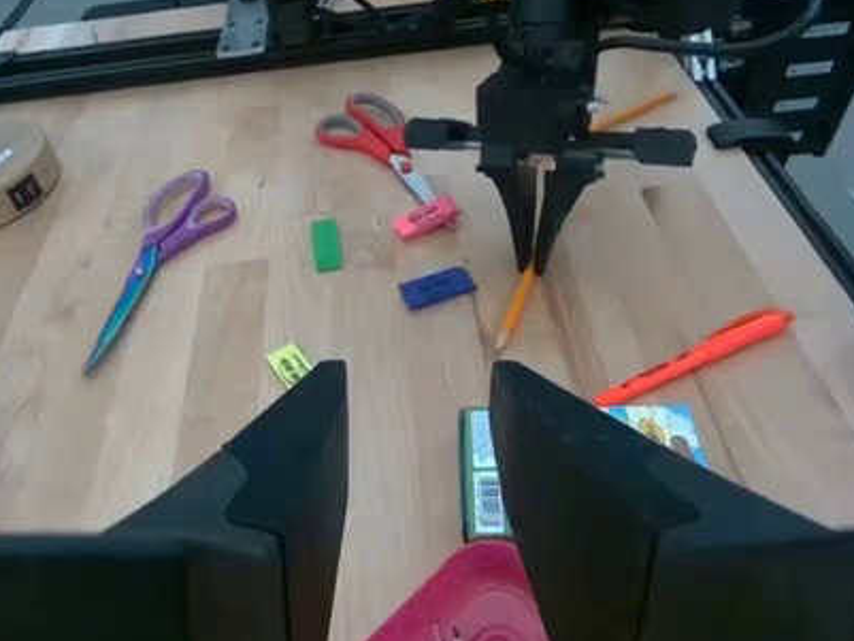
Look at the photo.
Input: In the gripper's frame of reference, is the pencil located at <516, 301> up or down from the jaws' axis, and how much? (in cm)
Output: Move 11.4 cm down.
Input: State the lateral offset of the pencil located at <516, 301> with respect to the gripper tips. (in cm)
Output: Probably 9.1 cm right.
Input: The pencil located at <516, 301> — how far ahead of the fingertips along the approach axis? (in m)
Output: Around 0.320 m to go.
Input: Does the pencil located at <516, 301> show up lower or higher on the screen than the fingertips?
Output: The pencil located at <516, 301> is higher in the shot.
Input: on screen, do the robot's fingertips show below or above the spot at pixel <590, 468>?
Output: In the 2D image, the robot's fingertips are above the spot at pixel <590, 468>.
